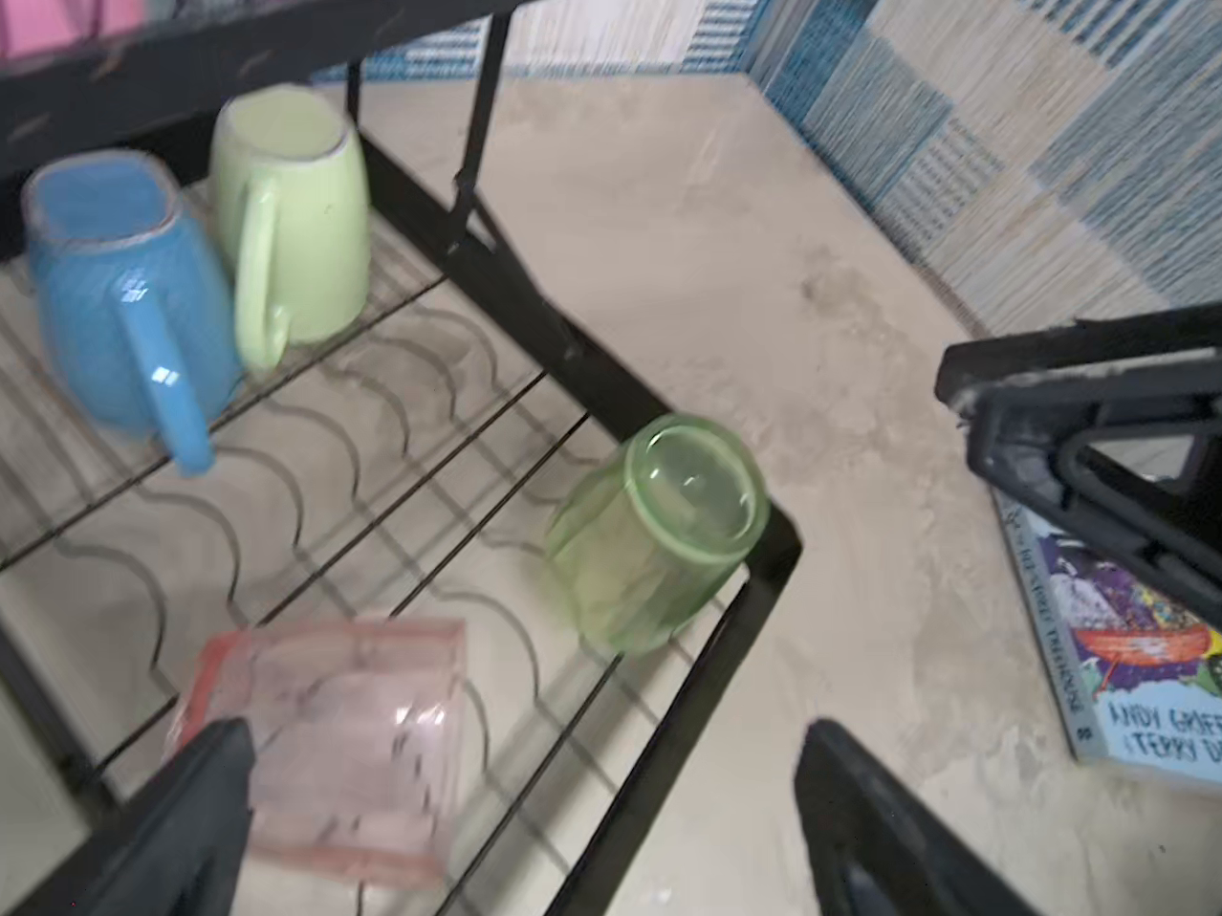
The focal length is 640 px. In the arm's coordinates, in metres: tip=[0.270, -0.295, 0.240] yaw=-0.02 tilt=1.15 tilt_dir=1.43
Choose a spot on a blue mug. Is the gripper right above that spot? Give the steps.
Blue mug: at (127, 304)
Going straight down, the gripper lands at: (385, 870)
Gap right in the image: about -0.127 m
Gap up in the image: about 0.153 m
Image right, in the arm's axes = (cos(yaw), sin(yaw)) = (cos(-0.02), sin(-0.02)) = (1.000, -0.020)
Image up, in the arm's axes = (-sin(yaw), cos(yaw)) = (0.020, 1.000)
Move = gap right * image right + gap up * image up = -0.127 * (1.000, -0.020) + 0.153 * (0.020, 1.000) = (-0.124, 0.156) m
New position = tip + move = (0.270, -0.295) + (-0.124, 0.156) = (0.146, -0.139) m
Length of the move = sqrt((-0.124)^2 + 0.156^2) = 0.199 m
Lined up (within 0.02 m)? 0.199 >= 0.02, so no
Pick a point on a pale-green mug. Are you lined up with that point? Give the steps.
Pale-green mug: at (299, 222)
Going straight down, the gripper lands at: (385, 870)
Gap right in the image: about -0.080 m
Gap up in the image: about 0.223 m
Image right, in the arm's axes = (cos(yaw), sin(yaw)) = (cos(-0.02), sin(-0.02)) = (1.000, -0.020)
Image up, in the arm's axes = (-sin(yaw), cos(yaw)) = (0.020, 1.000)
Move = gap right * image right + gap up * image up = -0.080 * (1.000, -0.020) + 0.223 * (0.020, 1.000) = (-0.076, 0.225) m
New position = tip + move = (0.270, -0.295) + (-0.076, 0.225) = (0.194, -0.070) m
Length of the move = sqrt((-0.076)^2 + 0.225^2) = 0.237 m
Lined up (within 0.02 m)? 0.237 >= 0.02, so no
